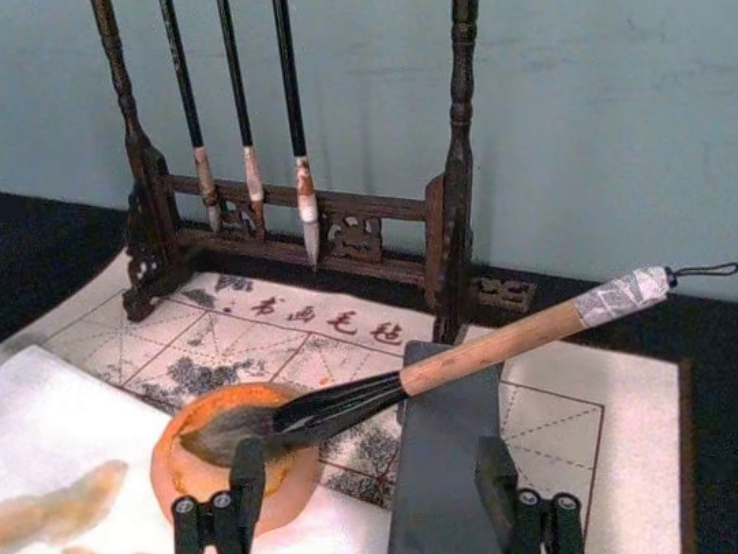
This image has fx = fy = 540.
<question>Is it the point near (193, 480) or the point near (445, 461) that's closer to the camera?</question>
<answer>point near (445, 461)</answer>
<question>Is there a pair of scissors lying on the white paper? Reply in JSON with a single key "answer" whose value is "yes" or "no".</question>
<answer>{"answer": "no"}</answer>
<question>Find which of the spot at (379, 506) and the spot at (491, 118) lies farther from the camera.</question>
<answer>spot at (491, 118)</answer>
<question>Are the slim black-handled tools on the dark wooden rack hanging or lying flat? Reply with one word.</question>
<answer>Hanging</answer>
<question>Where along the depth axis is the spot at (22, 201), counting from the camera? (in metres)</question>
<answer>0.709</answer>
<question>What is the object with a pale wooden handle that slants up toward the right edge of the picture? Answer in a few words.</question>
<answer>A large calligraphy brush</answer>
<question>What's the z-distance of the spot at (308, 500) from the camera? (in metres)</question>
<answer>0.279</answer>
